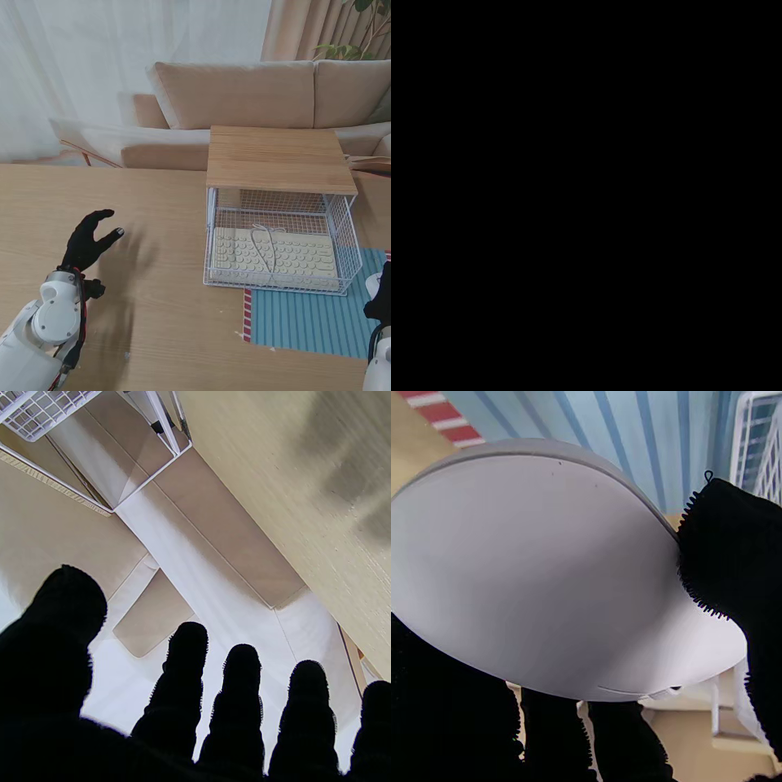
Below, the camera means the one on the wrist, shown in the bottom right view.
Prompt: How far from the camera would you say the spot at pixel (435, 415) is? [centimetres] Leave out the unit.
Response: 20.3

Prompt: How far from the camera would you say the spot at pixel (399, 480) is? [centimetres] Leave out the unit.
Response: 28.2

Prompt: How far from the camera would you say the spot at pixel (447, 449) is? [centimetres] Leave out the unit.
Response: 23.6

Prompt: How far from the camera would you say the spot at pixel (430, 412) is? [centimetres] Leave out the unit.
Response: 20.1

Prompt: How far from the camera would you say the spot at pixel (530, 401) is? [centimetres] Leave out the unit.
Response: 18.8

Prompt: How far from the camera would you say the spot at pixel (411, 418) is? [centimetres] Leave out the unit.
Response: 20.7

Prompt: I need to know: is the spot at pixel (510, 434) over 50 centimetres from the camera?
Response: No

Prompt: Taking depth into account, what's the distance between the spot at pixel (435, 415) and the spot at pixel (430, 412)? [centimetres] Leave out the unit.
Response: 0.3

